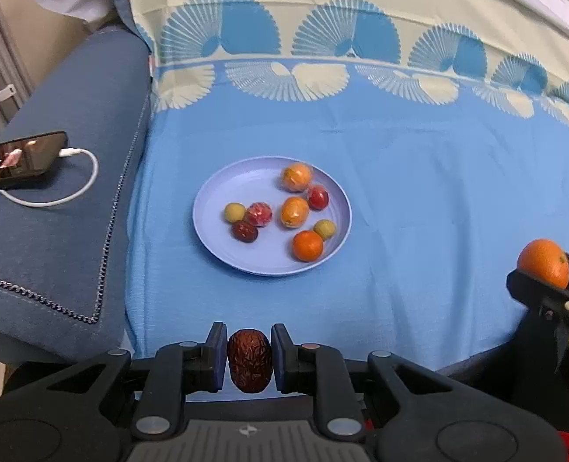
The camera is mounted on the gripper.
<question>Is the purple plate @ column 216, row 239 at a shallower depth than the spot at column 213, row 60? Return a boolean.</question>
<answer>True</answer>
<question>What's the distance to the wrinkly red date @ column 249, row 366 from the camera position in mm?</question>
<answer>119 mm or so.</answer>
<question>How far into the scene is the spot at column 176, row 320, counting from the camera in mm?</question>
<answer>I'd estimate 331 mm.</answer>
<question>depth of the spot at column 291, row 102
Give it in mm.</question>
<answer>Approximately 612 mm.</answer>
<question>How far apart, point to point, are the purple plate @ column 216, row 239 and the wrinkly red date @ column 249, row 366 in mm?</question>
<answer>That's roughly 288 mm.</answer>
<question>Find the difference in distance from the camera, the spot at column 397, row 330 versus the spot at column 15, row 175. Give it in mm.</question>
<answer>About 101 mm.</answer>
